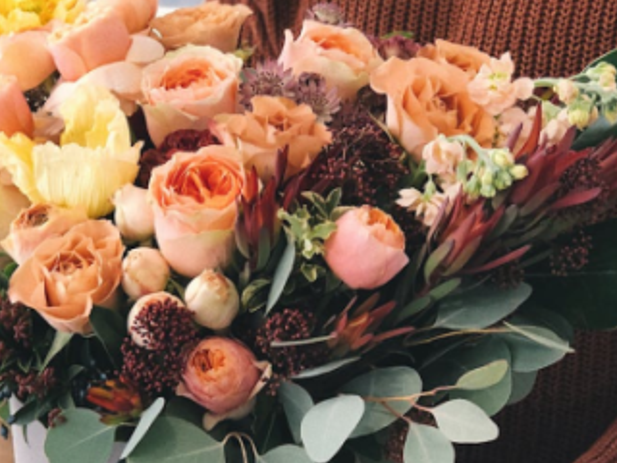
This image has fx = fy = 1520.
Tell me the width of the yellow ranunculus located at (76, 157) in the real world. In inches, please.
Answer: 2.8 in
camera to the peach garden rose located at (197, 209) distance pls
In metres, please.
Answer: 0.843 m
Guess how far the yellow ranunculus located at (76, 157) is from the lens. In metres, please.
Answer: 0.865 m
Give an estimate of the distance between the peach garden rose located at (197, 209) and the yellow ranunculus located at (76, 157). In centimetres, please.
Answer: 8.0 cm
